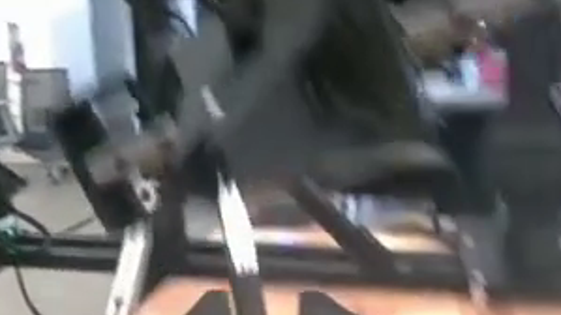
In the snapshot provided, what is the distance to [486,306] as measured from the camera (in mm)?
555

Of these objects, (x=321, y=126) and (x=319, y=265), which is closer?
(x=321, y=126)

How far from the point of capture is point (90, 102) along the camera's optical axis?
23.3cm

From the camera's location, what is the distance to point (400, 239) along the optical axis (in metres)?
0.704

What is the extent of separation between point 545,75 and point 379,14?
400mm

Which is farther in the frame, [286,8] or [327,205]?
[327,205]

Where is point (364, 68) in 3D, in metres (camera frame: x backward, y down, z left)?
(-0.172, -0.024, -0.022)

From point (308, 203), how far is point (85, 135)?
386 mm

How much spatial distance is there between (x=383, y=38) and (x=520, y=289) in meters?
0.457

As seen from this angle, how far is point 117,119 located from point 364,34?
0.341 ft

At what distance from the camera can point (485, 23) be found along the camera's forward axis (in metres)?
0.188

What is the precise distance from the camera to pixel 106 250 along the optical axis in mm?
668

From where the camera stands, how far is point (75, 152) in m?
0.225

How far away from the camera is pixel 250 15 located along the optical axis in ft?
0.654

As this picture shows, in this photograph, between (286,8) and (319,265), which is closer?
(286,8)

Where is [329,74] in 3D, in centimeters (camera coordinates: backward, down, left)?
(-17.4, -2.3, -1.3)

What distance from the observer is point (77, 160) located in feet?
0.734

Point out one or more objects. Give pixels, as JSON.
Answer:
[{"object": "thin dark makeup brush", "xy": [241, 239]}]
